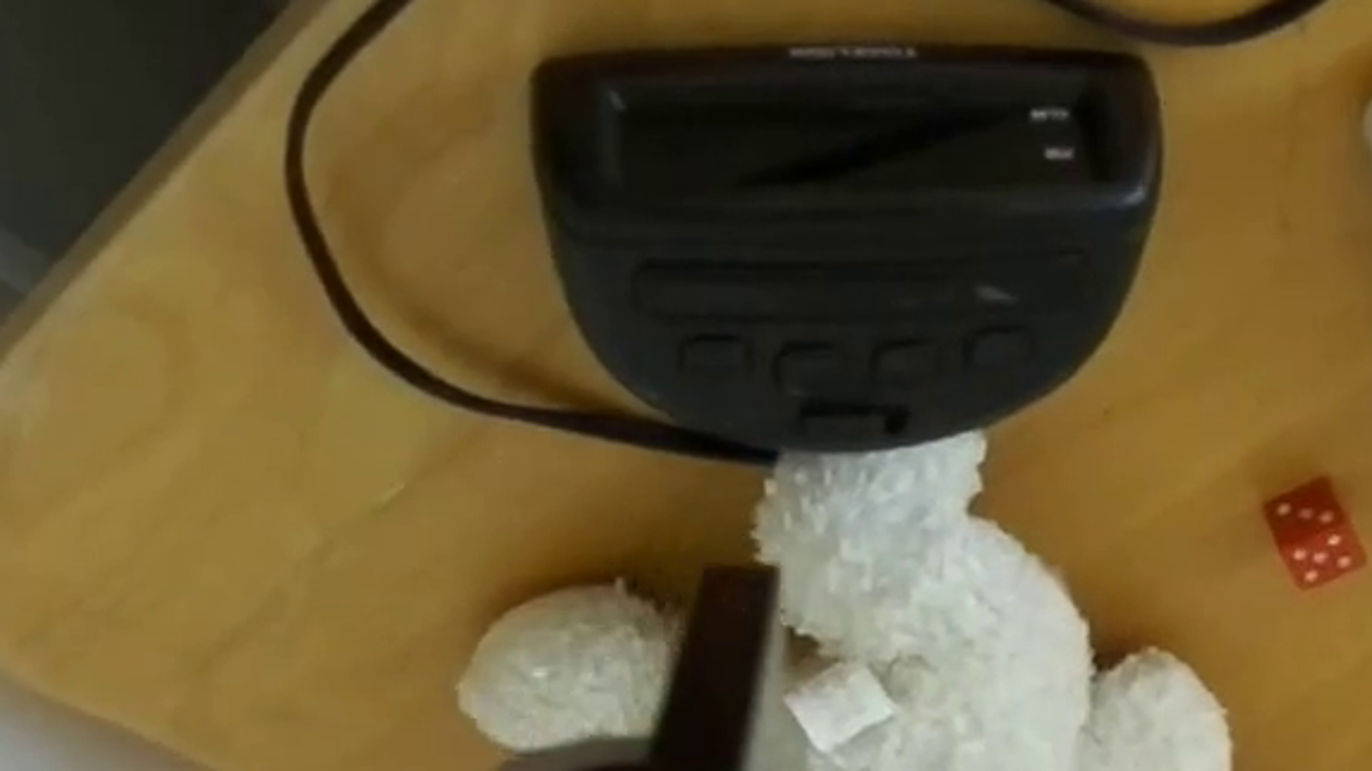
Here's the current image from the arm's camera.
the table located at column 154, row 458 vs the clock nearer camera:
clock
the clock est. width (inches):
3.6
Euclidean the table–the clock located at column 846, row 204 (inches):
6.1
